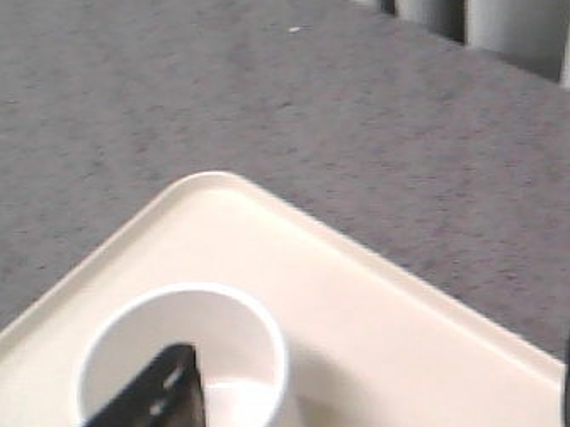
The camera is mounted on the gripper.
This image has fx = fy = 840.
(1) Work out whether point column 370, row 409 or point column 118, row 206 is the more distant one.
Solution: Given point column 370, row 409 and point column 118, row 206, the farther one from the lens is point column 118, row 206.
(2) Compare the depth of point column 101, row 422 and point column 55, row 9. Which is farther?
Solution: Of point column 101, row 422 and point column 55, row 9, the one sitting further away is point column 55, row 9.
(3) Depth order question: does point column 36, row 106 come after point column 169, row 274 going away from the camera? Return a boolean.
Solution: True
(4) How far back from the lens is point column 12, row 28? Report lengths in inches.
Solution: The depth of point column 12, row 28 is 28.0 in.
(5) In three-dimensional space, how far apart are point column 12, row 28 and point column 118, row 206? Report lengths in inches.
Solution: Point column 12, row 28 and point column 118, row 206 sit about 9.2 in from each other.
